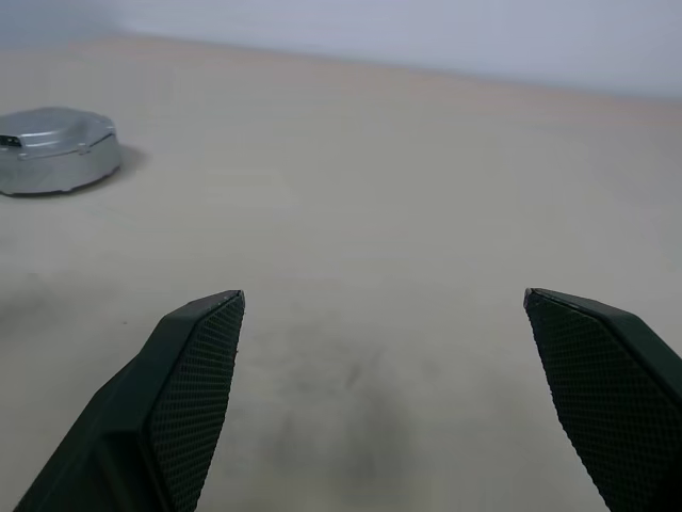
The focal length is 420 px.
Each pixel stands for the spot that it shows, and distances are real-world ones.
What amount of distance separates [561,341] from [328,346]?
10.8 cm

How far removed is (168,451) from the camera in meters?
0.063

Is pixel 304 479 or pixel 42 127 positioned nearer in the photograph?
pixel 304 479

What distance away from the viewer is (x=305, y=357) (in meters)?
0.175

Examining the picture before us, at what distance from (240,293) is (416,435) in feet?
0.286

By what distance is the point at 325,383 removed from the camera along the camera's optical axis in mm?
166

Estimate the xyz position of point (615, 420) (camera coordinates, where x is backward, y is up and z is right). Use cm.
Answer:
(-7.0, -2.8, 4.7)

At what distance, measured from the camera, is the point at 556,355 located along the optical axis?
0.293ft

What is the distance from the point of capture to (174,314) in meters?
0.080

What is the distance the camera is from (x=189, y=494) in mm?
69

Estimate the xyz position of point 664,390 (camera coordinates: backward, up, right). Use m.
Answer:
(-0.062, -0.020, 0.048)

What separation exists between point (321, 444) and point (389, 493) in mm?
28

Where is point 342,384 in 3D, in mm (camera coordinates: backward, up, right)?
(-166, -51, 2)

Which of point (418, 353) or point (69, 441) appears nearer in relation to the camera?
point (69, 441)

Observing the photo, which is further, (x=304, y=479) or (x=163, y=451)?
(x=304, y=479)

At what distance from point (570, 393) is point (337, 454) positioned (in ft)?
0.276

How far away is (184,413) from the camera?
6.8 centimetres

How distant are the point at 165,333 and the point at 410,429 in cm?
10.7

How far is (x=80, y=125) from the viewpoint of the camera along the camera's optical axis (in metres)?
0.268

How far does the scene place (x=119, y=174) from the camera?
0.972ft

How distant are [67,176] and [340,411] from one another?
22.6 centimetres

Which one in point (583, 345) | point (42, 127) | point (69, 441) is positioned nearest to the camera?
point (69, 441)

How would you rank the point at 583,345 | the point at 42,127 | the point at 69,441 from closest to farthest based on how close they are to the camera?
the point at 69,441, the point at 583,345, the point at 42,127
